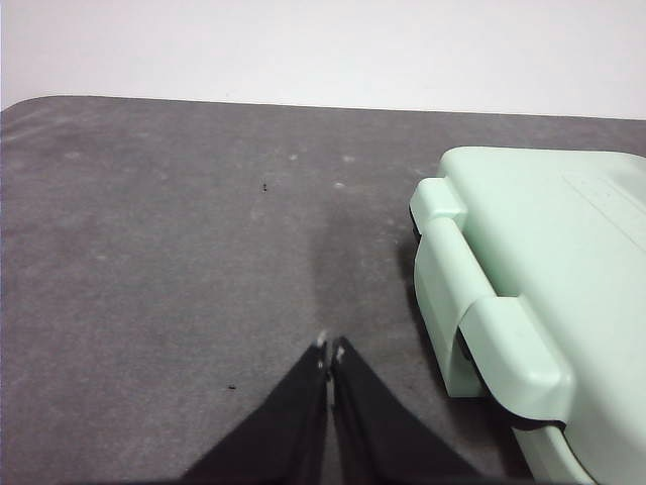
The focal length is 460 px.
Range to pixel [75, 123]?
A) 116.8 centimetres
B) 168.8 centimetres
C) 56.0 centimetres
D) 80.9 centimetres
C
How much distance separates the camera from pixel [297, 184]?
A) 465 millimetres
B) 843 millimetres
A
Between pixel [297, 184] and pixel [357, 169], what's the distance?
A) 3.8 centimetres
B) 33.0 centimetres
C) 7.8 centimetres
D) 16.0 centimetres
C
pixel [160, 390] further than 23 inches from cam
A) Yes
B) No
B
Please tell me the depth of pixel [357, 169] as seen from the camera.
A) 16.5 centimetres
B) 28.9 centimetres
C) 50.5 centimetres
C
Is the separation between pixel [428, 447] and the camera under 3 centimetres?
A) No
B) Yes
A
